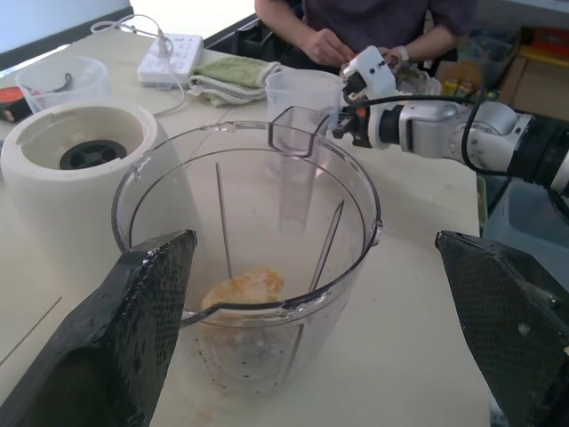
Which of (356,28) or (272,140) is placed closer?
(272,140)

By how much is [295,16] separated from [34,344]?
0.97 metres

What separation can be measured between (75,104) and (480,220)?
450 mm

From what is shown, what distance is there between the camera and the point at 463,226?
16.67 inches

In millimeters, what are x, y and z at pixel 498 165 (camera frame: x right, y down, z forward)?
(211, -47, 340)

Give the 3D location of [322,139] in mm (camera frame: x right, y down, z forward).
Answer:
(24, -46, 215)

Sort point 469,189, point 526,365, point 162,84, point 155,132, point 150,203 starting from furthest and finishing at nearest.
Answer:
point 162,84 > point 469,189 > point 155,132 > point 150,203 > point 526,365

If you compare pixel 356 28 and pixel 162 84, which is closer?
pixel 162 84

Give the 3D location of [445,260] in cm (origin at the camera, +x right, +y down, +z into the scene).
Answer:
(4.5, 1.3, 9.6)

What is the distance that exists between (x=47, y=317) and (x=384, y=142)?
0.40 metres

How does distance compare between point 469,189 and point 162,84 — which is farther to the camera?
point 162,84

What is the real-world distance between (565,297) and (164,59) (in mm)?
682

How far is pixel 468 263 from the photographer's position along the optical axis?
8.3 centimetres

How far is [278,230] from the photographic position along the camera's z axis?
0.27m

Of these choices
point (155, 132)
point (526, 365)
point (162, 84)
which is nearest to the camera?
point (526, 365)

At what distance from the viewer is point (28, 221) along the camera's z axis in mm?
241

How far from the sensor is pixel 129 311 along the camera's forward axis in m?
0.06

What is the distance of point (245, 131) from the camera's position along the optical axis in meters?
0.23

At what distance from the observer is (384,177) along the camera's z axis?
475mm

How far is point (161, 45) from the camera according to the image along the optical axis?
63.2 cm

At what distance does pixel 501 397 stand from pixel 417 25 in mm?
1074

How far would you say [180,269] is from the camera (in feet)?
0.29

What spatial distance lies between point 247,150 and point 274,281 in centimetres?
11.9
